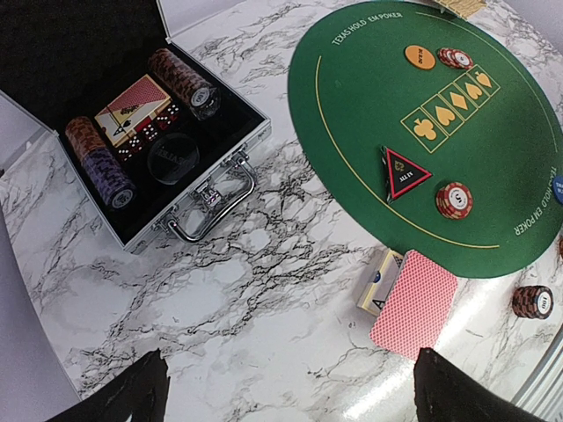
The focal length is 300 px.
> What's the range from the camera to the black triangular marker near column 403, row 172?
I'd estimate 0.312 m.
> Q: distance between the black triangular marker near column 403, row 172 and the orange disc near column 419, row 57?
Just about 0.213 m.
> How long would a straight line from the surface at column 51, row 213 to the surface at column 128, row 166 be?
It's about 0.139 m.
> What is the direct line distance between the surface at column 269, row 315 and the surface at column 483, row 117?
roughly 0.394 m
> what's the real distance the surface at column 327, row 360 to the surface at column 473, row 268
Roughly 0.196 m in a straight line.
> Does the orange disc near column 419, row 57 appear closer to the camera than the surface at column 343, row 302 in this picture? Answer yes or no.
no
> Depth estimate for the surface at column 269, row 315, please.
0.284 m.
